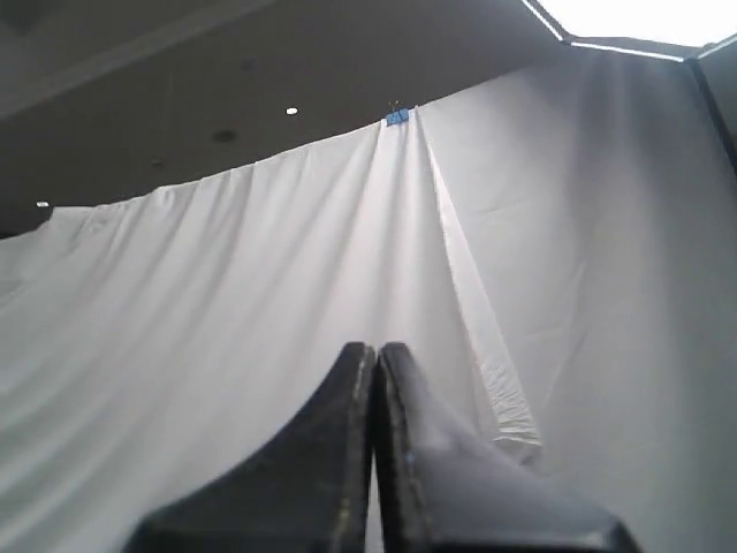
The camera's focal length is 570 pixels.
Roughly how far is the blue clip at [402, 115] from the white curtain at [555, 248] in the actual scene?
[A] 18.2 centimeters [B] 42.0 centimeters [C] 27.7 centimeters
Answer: [B] 42.0 centimeters
